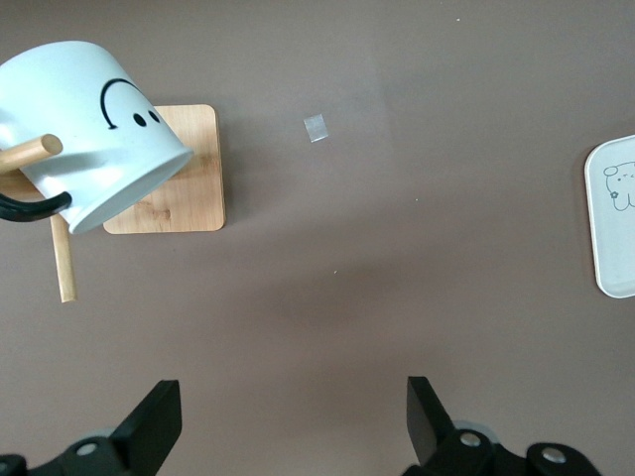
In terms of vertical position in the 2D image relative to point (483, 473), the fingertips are further up.
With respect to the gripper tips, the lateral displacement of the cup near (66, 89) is 0.128 metres to the left.
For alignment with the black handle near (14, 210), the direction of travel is left.
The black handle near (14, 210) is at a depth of 0.200 metres.
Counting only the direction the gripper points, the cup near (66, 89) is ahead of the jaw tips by 0.055 metres.
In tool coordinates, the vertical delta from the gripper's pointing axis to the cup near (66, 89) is 0.141 metres up.
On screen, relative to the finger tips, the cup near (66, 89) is higher.
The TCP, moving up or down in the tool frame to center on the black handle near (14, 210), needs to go 0.075 metres up.
